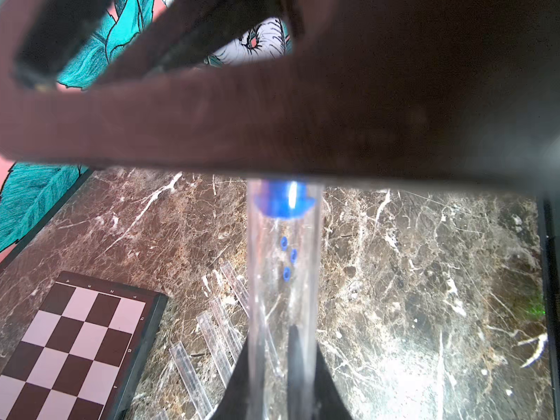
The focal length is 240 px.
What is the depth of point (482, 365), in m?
0.281
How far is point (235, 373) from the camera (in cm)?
6.6
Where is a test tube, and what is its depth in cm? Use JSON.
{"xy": [188, 375], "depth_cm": 28.0}
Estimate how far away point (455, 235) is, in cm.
35.5
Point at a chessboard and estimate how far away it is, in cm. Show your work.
Pixel: (74, 366)
Edges: (22, 338), (137, 383)
Size in pixels = √((137 - 22)² + (383 - 338)²) = 123 px
Physical size ≈ 14.7 cm
Distance from the camera = focal length × physical size / size in pixels = 240 × 14.7 / 123 = 28.7 cm
